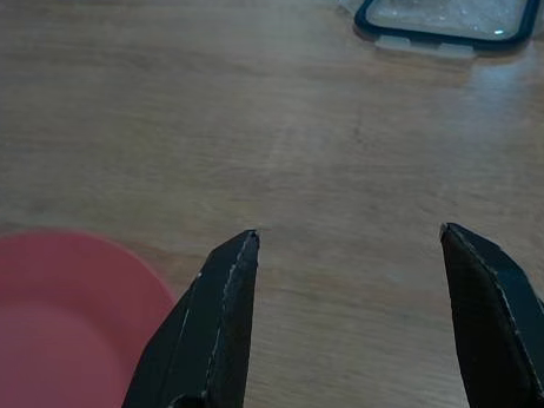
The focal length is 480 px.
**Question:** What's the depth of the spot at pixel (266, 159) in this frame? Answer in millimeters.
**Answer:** ~310 mm

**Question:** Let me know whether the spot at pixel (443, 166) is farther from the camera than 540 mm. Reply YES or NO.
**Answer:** NO

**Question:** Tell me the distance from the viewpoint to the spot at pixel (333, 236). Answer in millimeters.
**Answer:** ~258 mm

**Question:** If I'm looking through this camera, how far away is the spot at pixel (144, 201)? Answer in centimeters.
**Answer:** ~30.5 cm

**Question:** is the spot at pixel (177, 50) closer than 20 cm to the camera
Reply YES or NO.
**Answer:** NO

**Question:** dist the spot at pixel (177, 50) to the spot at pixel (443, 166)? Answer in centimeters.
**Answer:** ~26.2 cm

